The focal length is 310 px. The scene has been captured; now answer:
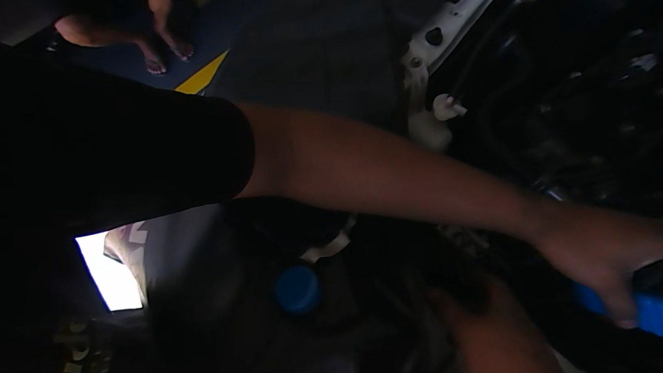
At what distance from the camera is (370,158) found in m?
0.27

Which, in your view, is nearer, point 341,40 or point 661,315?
point 661,315

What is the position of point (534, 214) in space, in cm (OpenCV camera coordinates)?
(17.7, 2.5, 26.5)

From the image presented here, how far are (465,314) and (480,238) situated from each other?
30.2cm

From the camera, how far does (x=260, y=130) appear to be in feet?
0.83

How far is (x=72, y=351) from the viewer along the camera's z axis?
17.8cm

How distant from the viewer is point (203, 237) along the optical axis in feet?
1.05

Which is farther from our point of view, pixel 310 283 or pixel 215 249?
pixel 215 249

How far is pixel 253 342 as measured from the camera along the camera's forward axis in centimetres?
27.1

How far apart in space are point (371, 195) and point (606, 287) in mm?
215

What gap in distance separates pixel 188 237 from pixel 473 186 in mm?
288

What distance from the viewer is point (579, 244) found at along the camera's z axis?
0.26 m

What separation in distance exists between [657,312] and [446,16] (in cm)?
45.4

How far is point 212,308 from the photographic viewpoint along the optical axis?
0.995 ft

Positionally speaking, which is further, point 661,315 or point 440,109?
point 440,109

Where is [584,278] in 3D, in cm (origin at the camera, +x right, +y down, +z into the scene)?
(22.3, 8.2, 26.6)

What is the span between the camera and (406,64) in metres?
0.45

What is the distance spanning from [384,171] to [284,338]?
0.17m

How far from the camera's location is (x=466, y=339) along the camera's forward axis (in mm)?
232

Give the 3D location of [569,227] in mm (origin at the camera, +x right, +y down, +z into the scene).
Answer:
(205, 36, 260)

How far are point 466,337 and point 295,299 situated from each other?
14.4cm
